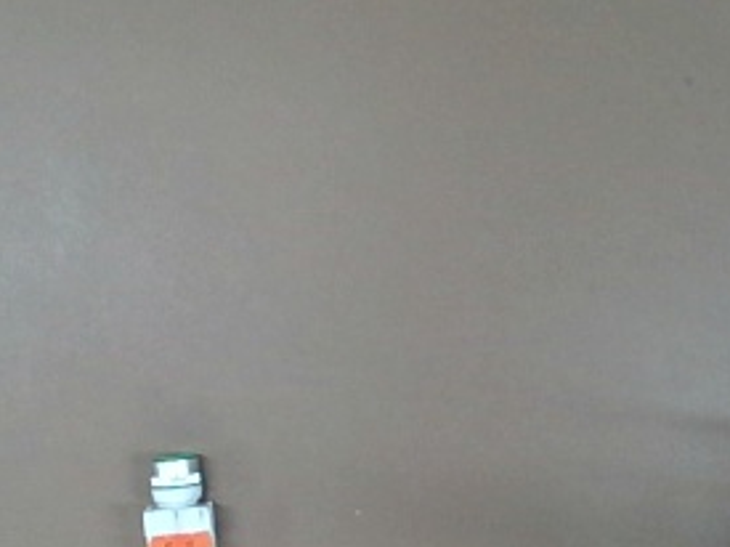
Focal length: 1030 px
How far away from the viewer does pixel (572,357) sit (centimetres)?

That's 60cm.

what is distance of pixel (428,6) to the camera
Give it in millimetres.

Estimated at 613mm.

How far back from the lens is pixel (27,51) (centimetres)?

The depth is 59cm.

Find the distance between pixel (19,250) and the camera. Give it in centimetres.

58cm.

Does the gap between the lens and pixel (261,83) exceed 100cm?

no

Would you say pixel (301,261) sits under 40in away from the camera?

yes

